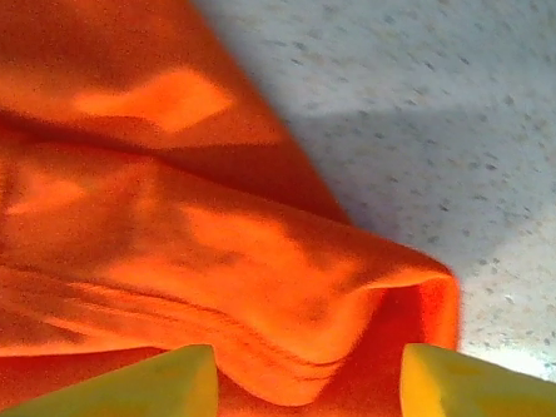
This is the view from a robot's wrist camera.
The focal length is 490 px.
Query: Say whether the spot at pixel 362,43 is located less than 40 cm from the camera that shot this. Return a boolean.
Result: True
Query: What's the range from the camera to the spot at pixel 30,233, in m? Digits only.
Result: 0.173
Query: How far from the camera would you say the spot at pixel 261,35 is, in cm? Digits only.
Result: 18.0
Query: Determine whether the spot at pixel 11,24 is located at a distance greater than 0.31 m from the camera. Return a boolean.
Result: False
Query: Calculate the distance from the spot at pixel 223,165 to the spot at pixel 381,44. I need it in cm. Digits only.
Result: 7.2
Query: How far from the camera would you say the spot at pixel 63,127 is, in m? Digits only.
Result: 0.174
